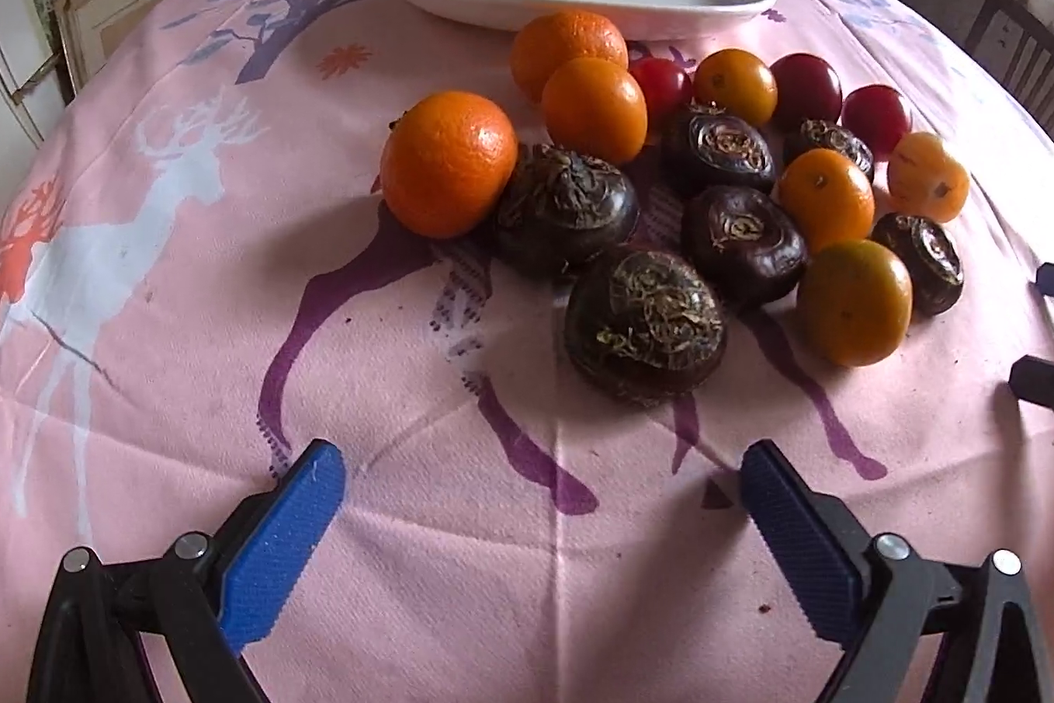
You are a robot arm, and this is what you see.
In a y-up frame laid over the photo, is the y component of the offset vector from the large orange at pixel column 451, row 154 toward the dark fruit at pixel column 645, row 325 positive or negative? negative
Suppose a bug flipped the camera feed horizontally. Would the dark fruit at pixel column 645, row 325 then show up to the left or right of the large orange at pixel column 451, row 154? left
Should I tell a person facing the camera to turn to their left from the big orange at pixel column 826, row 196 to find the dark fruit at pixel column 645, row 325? no
